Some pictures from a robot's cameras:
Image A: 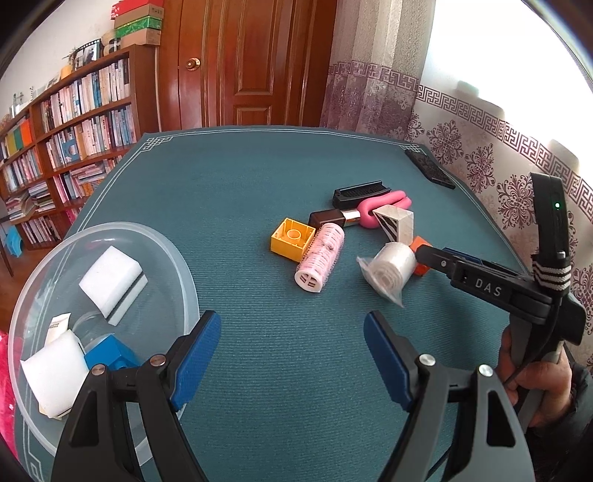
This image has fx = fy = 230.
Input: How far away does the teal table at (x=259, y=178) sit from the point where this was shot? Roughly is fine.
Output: 31 cm
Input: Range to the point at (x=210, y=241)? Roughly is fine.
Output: 22 cm
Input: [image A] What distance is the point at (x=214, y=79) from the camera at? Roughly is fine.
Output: 82 cm
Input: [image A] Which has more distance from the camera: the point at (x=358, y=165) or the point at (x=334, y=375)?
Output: the point at (x=358, y=165)
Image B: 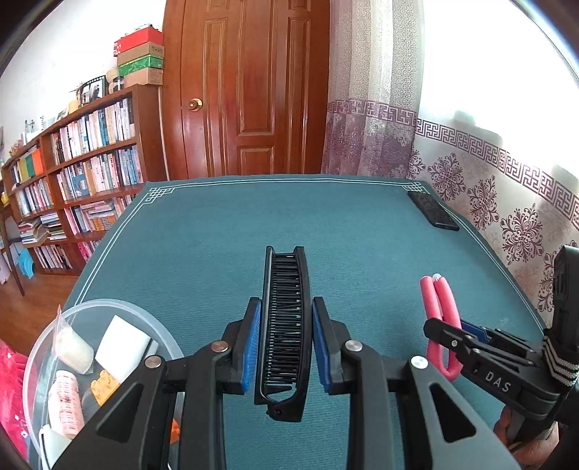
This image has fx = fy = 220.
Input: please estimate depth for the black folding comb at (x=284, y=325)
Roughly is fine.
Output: 11 cm
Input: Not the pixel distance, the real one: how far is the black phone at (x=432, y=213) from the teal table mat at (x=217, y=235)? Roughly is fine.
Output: 43 cm
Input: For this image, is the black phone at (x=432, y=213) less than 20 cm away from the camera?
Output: nope
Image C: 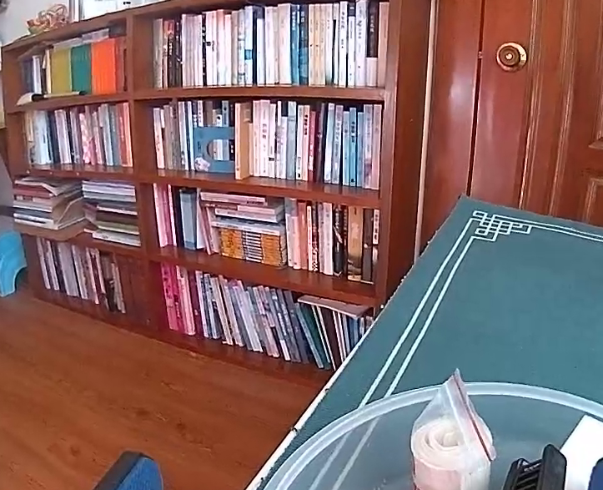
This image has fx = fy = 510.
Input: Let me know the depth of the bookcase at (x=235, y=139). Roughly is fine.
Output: 137 cm
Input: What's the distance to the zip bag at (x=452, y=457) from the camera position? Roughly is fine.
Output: 20 cm
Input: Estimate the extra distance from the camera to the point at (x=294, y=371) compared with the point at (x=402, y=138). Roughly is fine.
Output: 35 cm
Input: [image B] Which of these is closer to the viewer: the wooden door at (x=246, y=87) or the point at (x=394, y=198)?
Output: the point at (x=394, y=198)
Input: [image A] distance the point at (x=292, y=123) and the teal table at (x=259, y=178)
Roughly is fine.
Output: 95 cm
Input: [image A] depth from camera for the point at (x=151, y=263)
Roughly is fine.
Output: 17 cm
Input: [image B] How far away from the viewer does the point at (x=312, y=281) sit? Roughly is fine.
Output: 26 cm
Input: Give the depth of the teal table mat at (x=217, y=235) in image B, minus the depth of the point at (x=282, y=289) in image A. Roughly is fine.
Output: 13 cm
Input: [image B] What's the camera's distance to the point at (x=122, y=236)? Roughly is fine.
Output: 32 cm
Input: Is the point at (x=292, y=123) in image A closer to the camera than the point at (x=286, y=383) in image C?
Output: yep
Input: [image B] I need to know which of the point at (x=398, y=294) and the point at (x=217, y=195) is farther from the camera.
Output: the point at (x=217, y=195)
